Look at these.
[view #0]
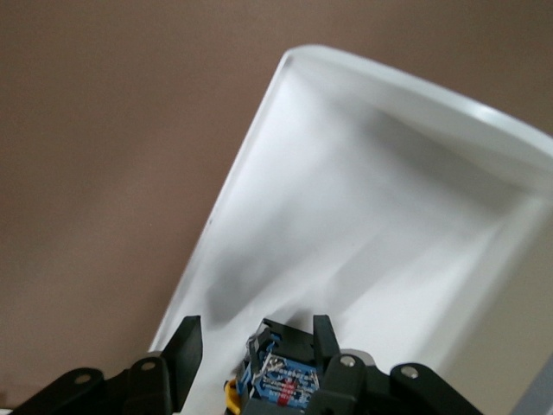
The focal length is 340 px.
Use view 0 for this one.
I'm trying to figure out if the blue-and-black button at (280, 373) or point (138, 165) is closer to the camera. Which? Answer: The blue-and-black button at (280, 373)
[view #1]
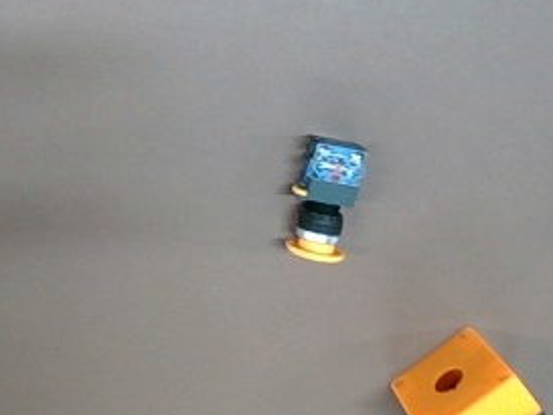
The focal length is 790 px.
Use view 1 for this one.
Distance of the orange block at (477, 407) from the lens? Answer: 50.7cm
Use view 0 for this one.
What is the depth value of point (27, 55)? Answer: 30.6cm
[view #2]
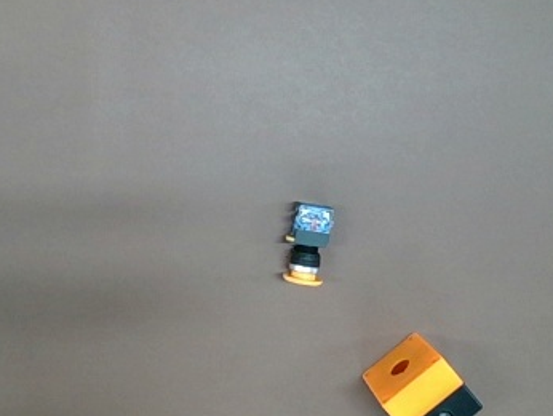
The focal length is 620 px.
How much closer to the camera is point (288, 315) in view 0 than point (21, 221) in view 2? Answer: 40.4cm
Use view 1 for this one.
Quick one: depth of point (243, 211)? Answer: 52.1cm
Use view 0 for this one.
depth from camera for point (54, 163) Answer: 33.4cm
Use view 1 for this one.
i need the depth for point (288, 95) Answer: 50.3cm
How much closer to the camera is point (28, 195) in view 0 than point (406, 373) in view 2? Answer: 25.8cm
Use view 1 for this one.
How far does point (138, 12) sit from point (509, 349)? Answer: 35.1cm
